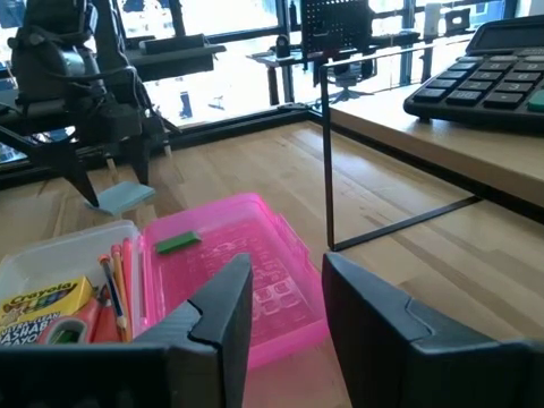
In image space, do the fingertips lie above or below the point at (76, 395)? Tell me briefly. The fingertips appear above the point at (76, 395) in the image.
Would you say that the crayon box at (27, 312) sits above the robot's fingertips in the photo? No.
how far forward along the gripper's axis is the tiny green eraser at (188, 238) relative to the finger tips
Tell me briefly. Roughly 10.7 inches ahead of the tips.
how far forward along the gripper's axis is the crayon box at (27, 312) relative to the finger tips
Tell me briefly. Roughly 5.9 inches ahead of the tips.
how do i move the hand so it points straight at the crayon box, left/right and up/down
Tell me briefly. It needs 7.8 inches left and 5.1 inches down.
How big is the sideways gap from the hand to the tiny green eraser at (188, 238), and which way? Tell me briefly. My estimate is 3.4 inches left.
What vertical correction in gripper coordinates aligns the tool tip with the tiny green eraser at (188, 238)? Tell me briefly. It's 4.8 inches down in the gripper's frame.
